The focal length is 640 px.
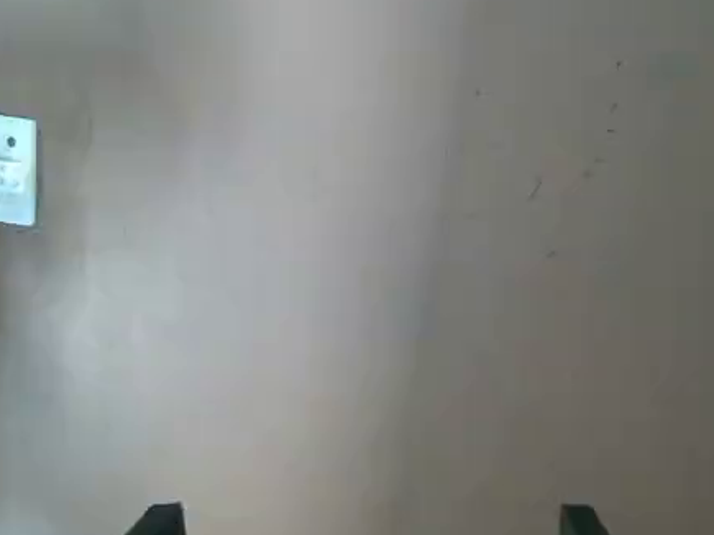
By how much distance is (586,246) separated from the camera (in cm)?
55.6

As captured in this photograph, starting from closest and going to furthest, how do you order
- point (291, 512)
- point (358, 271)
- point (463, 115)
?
point (463, 115) → point (358, 271) → point (291, 512)

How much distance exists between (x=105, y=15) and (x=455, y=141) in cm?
33.4

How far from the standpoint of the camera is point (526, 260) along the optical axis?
0.567 meters

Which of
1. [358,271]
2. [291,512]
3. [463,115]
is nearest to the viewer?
[463,115]

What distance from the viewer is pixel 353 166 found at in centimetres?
58.1

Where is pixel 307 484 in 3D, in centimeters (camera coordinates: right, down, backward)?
(-4.8, 21.8, -63.4)

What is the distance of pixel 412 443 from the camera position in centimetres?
61.0

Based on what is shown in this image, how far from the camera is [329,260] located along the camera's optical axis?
0.597 m

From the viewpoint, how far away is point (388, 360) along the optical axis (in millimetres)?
602

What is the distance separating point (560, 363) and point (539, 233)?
0.403 ft

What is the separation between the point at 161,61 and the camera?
0.596 metres

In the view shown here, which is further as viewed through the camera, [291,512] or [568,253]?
[291,512]

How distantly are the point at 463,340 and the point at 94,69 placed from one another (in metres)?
0.420

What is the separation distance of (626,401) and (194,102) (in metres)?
0.484

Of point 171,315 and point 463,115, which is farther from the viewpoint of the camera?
point 171,315

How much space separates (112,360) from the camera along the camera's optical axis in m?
0.648

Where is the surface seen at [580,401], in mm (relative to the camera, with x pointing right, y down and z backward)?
(210, 126, -577)

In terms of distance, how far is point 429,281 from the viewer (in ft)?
1.917

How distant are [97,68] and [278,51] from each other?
169 mm

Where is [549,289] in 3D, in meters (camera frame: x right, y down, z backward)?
(0.175, 0.020, -0.567)

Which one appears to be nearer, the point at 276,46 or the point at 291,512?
the point at 276,46

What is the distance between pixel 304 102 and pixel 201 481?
389mm
